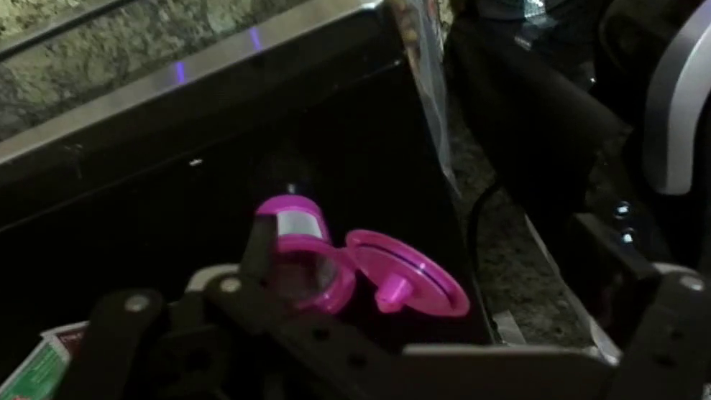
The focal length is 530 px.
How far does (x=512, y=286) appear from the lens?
645 mm

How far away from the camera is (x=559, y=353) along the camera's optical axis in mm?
101

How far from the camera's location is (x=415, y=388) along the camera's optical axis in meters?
0.078

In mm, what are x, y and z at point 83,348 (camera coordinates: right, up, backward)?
(-48, -26, -92)

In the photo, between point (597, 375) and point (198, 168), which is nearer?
point (597, 375)

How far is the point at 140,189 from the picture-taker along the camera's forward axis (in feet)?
0.785

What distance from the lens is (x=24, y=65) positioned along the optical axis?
0.400 meters

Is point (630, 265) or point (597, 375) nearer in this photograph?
point (597, 375)

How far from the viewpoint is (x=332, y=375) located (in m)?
0.082

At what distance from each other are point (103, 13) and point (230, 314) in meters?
0.379

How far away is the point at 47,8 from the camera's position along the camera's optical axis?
0.443m

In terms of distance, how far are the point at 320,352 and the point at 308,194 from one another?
0.173m

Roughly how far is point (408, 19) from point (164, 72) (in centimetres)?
12.8

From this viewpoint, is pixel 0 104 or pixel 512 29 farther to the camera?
pixel 512 29

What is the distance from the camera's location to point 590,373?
94 millimetres

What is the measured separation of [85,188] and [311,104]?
0.111 metres

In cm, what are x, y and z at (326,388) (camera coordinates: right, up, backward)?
(-0.5, -2.9, -8.2)
